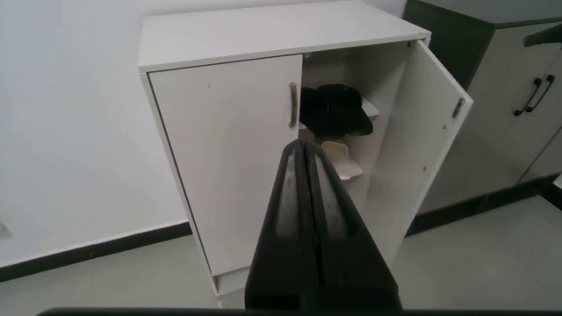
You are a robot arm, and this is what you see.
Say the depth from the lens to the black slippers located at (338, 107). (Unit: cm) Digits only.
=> 64.2
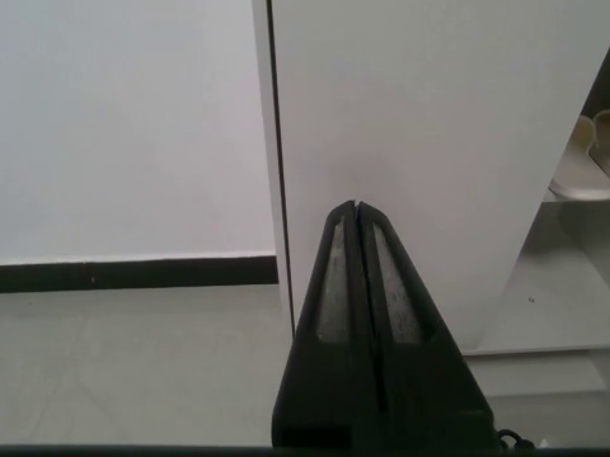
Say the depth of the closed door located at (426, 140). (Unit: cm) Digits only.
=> 31.4
